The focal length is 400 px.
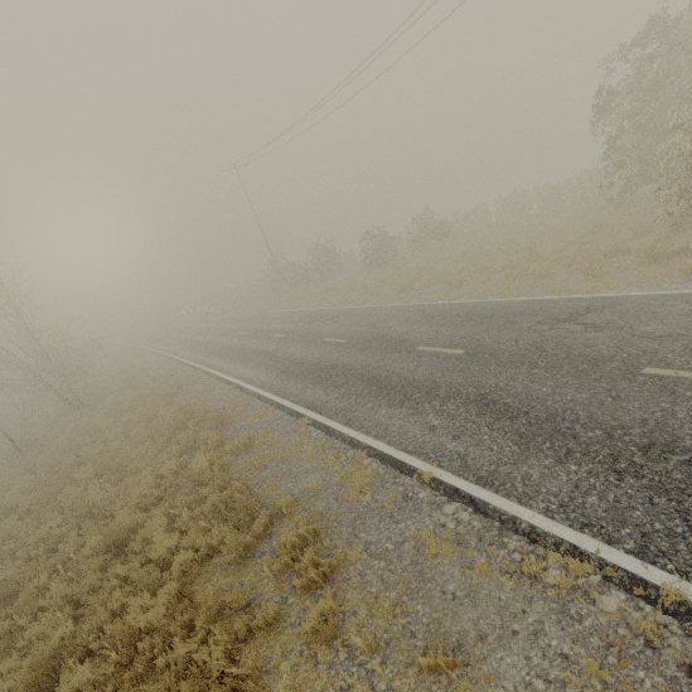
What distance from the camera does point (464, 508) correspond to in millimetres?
5890

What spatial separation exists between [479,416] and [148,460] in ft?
30.9

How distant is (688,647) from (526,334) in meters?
7.22

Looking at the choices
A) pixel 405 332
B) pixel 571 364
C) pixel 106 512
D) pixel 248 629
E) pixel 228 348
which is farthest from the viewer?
pixel 228 348

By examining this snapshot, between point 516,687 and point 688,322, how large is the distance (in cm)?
740

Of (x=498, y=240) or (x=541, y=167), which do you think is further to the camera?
(x=541, y=167)

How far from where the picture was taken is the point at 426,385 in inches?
375

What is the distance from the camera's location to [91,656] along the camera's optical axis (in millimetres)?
6399

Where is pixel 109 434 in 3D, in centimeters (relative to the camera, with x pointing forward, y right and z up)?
(1693, -992, -372)

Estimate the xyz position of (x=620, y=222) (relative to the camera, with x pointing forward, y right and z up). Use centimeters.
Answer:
(1571, 1067, 477)

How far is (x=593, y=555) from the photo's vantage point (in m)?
4.41

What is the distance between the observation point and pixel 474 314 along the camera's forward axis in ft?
41.7

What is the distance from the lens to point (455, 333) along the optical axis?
38.6 ft

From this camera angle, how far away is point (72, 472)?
14.0 m

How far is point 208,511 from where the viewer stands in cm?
793

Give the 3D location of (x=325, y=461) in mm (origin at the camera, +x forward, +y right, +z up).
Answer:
(8629, -429, -2520)

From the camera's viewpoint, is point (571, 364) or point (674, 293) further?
point (674, 293)

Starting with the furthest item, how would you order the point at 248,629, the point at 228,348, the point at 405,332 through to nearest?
the point at 228,348 > the point at 405,332 > the point at 248,629

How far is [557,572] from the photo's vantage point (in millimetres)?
4495

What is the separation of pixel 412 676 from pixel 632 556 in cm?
269

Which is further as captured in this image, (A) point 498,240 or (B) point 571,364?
(A) point 498,240

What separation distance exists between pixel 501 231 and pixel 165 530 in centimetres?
2152

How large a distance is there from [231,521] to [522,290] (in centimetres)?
1144
